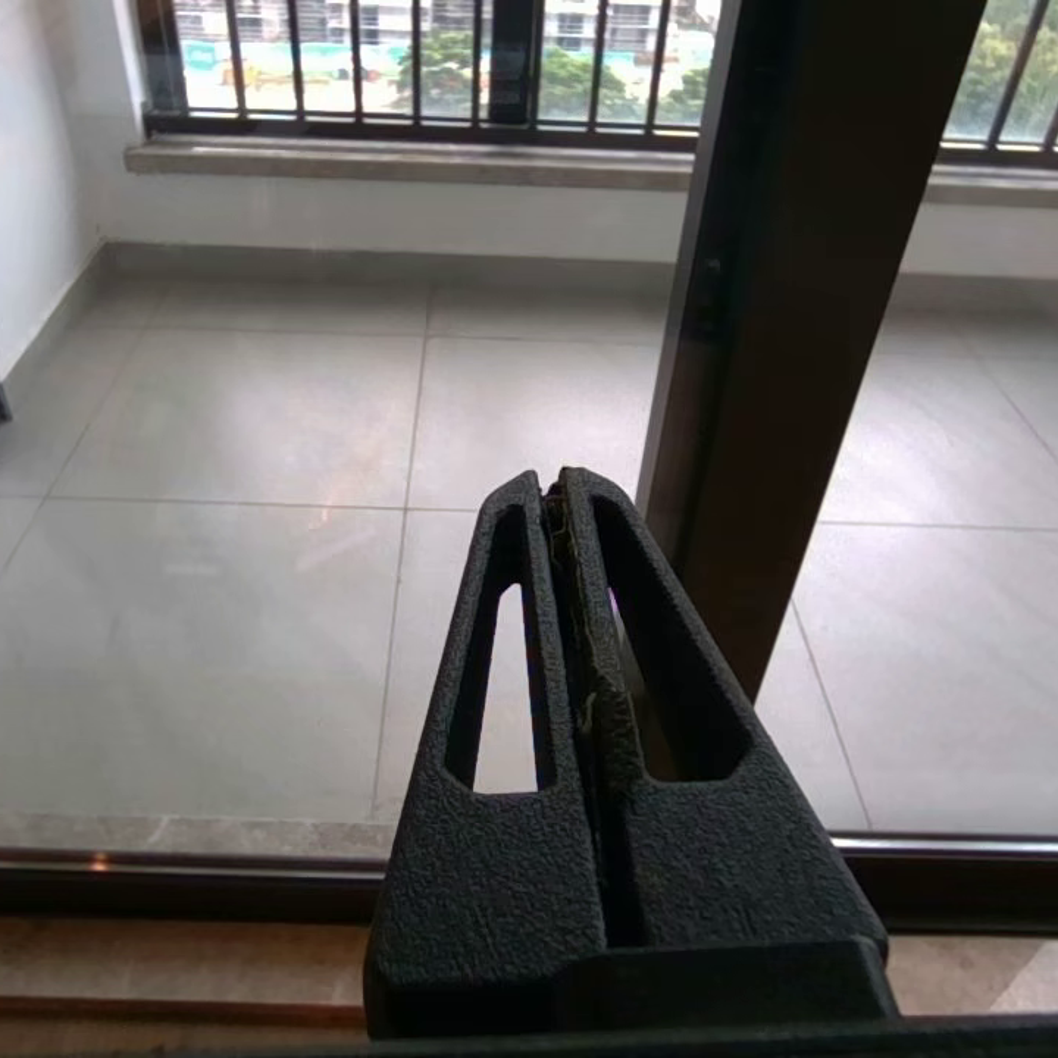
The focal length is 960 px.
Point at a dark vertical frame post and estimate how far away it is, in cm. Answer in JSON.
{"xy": [781, 322], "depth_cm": 55.8}
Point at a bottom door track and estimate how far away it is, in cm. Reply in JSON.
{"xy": [119, 883], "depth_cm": 103.7}
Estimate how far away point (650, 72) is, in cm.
208.6
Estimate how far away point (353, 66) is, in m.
2.132
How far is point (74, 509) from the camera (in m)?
1.559
